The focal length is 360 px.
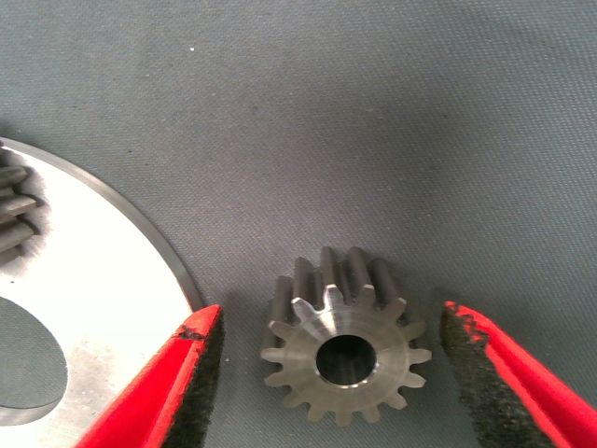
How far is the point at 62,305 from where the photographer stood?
103 millimetres

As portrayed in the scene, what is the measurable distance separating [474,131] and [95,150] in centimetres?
10.4

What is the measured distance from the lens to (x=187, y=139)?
0.098 metres

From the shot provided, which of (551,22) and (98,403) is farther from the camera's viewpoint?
(98,403)

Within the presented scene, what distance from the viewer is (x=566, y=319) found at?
112mm

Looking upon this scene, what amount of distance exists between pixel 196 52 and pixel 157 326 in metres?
0.077

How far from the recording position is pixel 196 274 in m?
0.107

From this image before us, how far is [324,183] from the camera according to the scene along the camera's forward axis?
0.101 m

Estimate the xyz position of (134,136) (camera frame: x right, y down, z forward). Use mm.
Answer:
(-46, -22, 97)

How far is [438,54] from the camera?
9.2cm

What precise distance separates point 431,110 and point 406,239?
0.119 ft

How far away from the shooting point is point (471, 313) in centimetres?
8.3

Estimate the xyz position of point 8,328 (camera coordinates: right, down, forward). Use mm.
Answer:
(-91, 33, 109)

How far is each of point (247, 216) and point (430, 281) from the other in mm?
58

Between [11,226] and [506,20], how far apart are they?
0.137 m

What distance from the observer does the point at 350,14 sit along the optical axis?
89mm

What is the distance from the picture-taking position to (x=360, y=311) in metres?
0.081

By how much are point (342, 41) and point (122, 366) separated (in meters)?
0.112

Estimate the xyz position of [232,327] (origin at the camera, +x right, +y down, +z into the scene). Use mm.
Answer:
(-22, 34, 111)
